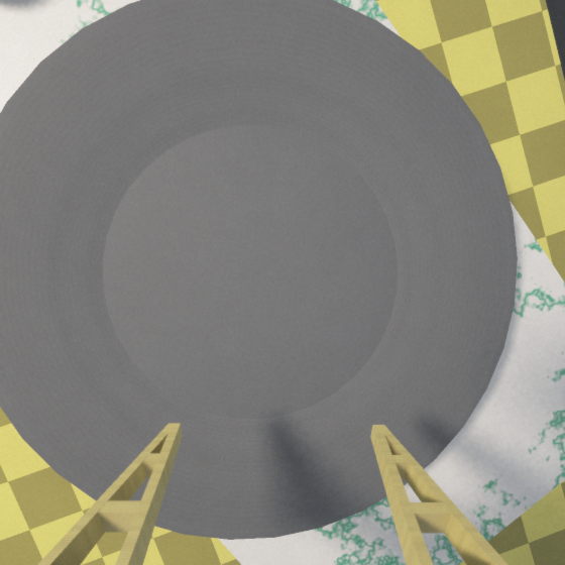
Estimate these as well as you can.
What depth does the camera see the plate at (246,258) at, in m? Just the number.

0.166

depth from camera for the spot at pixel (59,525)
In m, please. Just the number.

0.175

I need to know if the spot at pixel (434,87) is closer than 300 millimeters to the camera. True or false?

true

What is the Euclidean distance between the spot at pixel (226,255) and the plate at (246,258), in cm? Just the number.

1.0

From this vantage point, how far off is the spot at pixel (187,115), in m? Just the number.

0.157

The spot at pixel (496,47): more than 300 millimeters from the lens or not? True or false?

false

